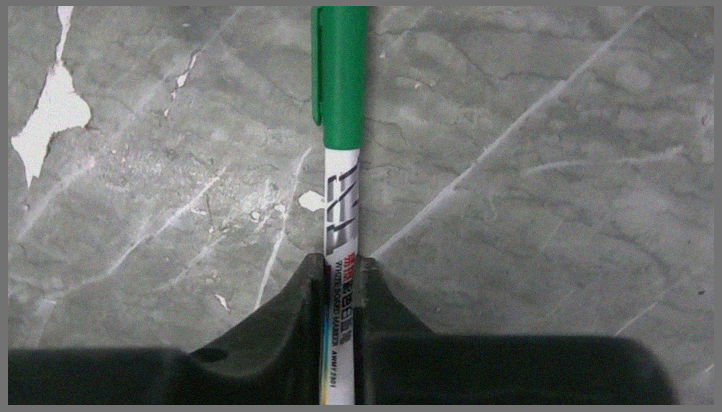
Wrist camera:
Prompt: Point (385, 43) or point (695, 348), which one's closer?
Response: Point (385, 43)

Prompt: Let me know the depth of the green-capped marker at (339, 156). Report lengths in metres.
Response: 0.136 m

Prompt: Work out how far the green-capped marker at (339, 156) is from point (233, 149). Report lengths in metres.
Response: 0.033 m

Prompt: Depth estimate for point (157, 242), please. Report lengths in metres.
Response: 0.153 m

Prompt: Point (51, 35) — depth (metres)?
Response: 0.136 m

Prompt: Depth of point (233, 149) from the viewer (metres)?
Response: 0.143 m

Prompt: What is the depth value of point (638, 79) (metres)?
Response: 0.133 m

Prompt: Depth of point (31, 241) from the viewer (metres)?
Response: 0.154 m

